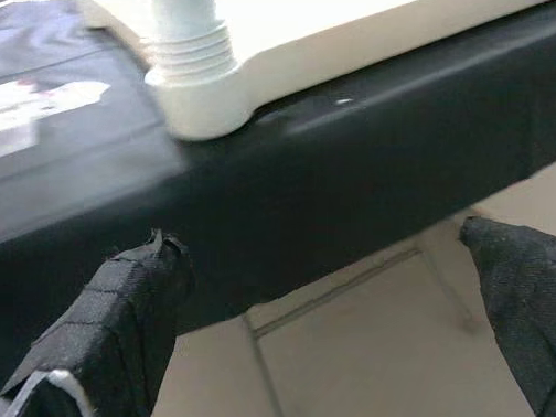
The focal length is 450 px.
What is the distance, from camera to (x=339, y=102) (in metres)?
0.269

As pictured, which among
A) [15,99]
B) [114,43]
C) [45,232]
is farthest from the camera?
[114,43]

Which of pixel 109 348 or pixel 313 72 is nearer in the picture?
pixel 109 348

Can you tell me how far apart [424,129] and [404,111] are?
0.066 feet

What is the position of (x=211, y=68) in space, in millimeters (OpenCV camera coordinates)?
(-36, -76, 245)

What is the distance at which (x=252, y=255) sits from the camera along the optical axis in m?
0.264

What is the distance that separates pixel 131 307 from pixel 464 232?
75 mm

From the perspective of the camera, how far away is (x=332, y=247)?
284mm

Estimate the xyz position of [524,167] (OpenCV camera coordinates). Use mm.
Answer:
(188, -31, 331)

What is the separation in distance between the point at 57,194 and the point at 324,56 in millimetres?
176

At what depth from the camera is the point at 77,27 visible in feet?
1.699

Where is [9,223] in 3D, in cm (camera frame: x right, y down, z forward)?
(-13.1, 0.7, 22.4)

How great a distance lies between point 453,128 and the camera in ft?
0.942

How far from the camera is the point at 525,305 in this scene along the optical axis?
0.261 ft

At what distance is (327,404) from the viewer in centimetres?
83.1

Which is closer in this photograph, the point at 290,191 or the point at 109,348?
the point at 109,348

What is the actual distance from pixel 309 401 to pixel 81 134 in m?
0.707

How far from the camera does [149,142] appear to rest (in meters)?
0.266

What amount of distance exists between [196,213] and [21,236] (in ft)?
0.274

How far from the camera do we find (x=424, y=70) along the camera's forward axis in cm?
28.6

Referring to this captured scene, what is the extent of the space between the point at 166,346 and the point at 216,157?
0.165 meters

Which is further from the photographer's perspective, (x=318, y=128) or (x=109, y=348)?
(x=318, y=128)

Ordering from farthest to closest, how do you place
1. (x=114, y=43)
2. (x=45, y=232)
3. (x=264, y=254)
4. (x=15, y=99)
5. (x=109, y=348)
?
(x=114, y=43) → (x=15, y=99) → (x=264, y=254) → (x=45, y=232) → (x=109, y=348)
